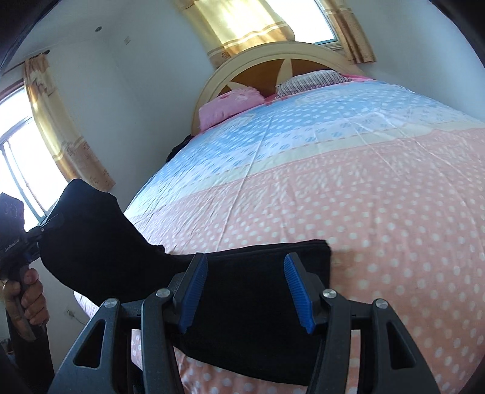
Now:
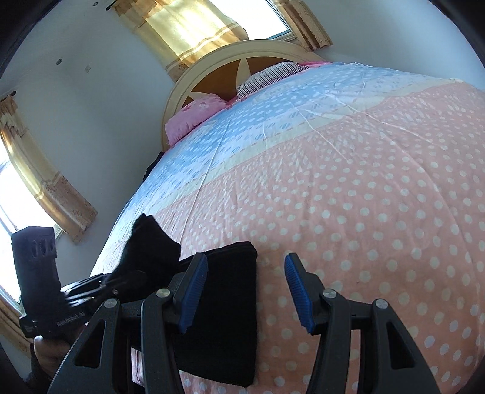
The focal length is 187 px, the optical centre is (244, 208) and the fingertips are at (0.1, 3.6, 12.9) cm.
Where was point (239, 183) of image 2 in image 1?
[294, 181]
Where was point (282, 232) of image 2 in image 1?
[352, 236]
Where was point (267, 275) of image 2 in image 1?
[338, 275]
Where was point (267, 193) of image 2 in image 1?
[330, 197]
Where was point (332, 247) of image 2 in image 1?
[397, 257]
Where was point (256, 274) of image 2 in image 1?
[329, 273]
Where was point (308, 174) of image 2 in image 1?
[370, 186]
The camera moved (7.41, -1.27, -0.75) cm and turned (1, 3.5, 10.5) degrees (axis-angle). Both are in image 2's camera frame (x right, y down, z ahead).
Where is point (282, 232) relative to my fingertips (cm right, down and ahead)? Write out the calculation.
Same point in image 1: (352, 236)
Lens distortion: too large to triangulate
Estimated depth: about 20.3 cm
Right of the camera = (x - centre x) * depth / focal length = (282 - 244) * 20.3 / 187 = 4.1 cm
Down from the camera = (y - centre y) * depth / focal length = (232 - 208) * 20.3 / 187 = 2.6 cm
Offset = (right, down, depth) - fingertips = (4.1, 2.6, 20.3) - (0.1, 3.6, 12.9) = (4.0, -1.0, 7.4) cm
Between the fingers? no
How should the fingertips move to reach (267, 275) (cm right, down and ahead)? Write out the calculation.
Same point in image 1: (338, 275)
Lens distortion: too large to triangulate
Estimated depth: about 17.6 cm
Right of the camera: about 2.3 cm
Down from the camera: about 6.6 cm
Offset = (right, down, depth) - fingertips = (2.3, 6.6, 17.6) - (0.1, 3.6, 12.9) = (2.2, 3.0, 4.7) cm
Between the fingers? no
